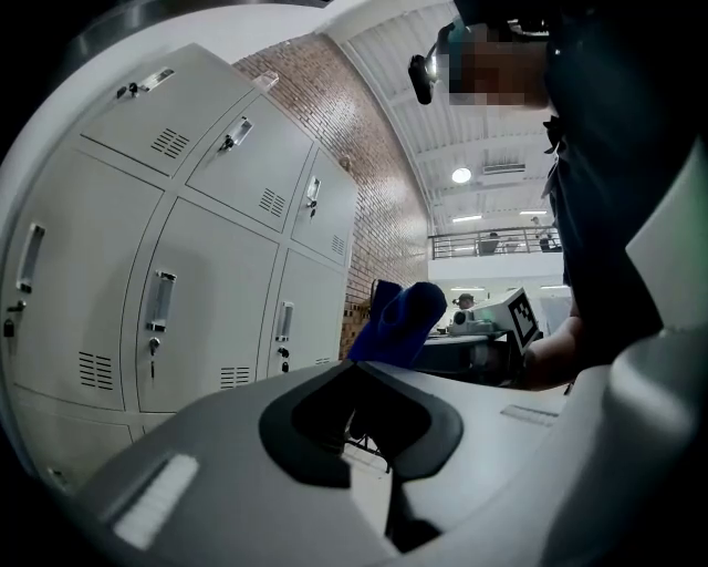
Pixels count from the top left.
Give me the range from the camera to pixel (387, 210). 230 cm
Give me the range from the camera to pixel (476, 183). 406 cm
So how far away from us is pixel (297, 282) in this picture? 47 cm
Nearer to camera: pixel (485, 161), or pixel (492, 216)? pixel (485, 161)
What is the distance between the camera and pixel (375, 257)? 192 cm
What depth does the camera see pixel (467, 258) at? 458 cm
